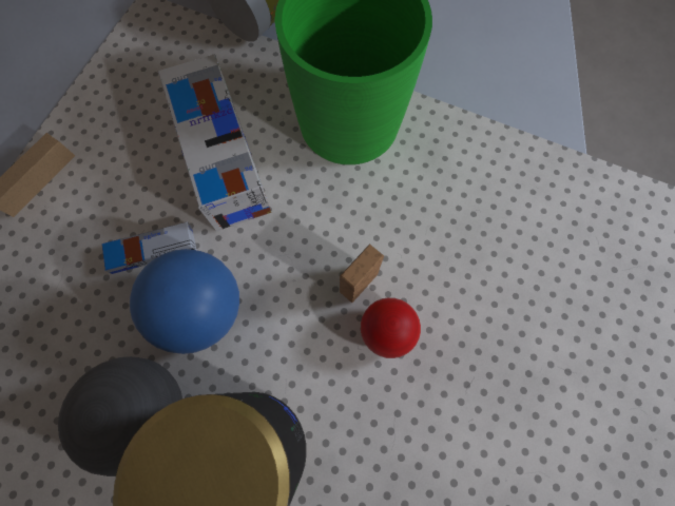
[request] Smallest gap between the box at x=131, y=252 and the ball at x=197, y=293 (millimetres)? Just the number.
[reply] 16
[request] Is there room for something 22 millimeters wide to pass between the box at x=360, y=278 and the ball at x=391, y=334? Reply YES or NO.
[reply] NO
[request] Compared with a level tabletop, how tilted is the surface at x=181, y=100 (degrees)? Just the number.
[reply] 0
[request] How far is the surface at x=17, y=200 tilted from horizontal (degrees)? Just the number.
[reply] 90
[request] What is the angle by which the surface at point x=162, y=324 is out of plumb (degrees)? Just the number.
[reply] 54
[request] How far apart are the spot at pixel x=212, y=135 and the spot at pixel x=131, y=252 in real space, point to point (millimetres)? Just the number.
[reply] 103
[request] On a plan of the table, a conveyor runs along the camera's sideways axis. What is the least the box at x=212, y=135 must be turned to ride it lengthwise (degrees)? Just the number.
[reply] 70
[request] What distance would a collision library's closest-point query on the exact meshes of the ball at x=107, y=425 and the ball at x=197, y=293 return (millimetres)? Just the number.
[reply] 9
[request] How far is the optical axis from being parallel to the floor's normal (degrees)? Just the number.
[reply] 17
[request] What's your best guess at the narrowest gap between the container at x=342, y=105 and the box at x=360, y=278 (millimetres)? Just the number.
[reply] 79
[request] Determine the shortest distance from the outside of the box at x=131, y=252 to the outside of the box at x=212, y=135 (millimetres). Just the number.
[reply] 17
